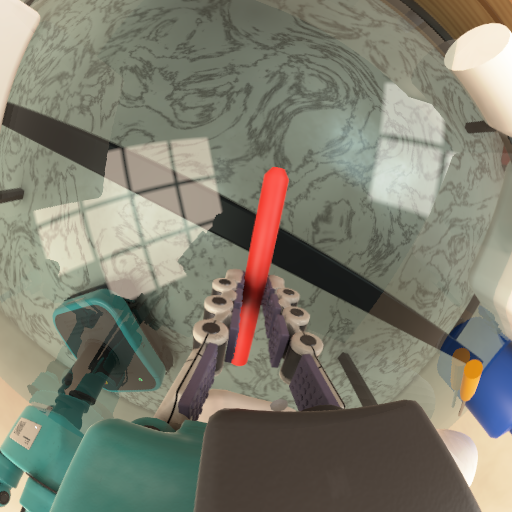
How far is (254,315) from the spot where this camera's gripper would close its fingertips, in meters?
0.018

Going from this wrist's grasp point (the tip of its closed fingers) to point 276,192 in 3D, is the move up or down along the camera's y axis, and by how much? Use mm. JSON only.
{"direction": "up", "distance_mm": 67}

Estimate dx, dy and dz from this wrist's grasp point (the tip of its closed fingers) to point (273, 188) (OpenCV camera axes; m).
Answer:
(0.012, -0.069, -0.017)

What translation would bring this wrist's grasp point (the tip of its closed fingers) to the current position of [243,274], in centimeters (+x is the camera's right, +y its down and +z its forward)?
(-0.7, -1.5, 0.7)

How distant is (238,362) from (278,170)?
150mm

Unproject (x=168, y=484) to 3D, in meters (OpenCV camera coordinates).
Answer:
(-0.014, 0.037, 0.020)

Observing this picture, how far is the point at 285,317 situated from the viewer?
111 millimetres

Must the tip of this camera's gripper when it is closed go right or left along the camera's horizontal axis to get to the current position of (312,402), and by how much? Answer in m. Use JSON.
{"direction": "right", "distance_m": 0.023}

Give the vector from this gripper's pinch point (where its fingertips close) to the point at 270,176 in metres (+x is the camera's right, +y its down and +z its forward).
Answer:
(0.010, -0.077, -0.018)

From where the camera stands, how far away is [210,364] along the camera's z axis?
72 mm

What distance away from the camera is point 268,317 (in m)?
0.130

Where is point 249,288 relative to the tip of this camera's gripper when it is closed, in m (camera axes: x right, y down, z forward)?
(-0.003, -0.006, 0.003)

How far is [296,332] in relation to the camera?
0.100 metres

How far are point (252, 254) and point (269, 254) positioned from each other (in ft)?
0.036

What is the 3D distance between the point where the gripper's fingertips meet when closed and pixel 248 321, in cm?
2.3

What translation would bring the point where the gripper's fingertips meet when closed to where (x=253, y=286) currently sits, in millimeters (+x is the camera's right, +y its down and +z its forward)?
(0, -8, 2)

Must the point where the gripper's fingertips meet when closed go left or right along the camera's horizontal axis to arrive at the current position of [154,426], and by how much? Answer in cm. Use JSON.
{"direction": "left", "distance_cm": 2.4}

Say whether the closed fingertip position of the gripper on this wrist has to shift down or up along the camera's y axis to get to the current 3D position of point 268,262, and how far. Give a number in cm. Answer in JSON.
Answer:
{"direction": "up", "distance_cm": 2.4}

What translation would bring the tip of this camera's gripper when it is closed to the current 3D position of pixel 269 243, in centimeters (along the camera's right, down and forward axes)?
(1.0, -3.6, -0.6)
